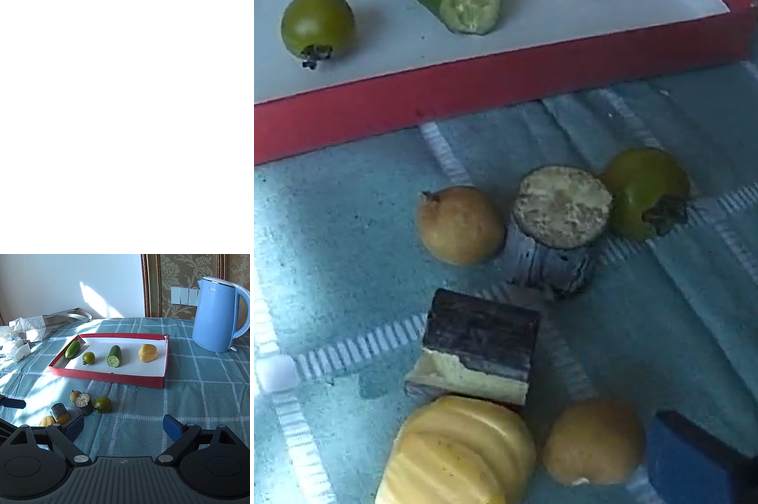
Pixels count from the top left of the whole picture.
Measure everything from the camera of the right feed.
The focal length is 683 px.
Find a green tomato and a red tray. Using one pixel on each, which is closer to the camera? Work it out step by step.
Green tomato: at (644, 190), depth: about 23.5 cm
Red tray: at (437, 102), depth: about 27.8 cm
Comparison: 23.5 < 27.8
Closer to the camera: green tomato
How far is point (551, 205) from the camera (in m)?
0.228
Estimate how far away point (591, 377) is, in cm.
22.0
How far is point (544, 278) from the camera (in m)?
0.230
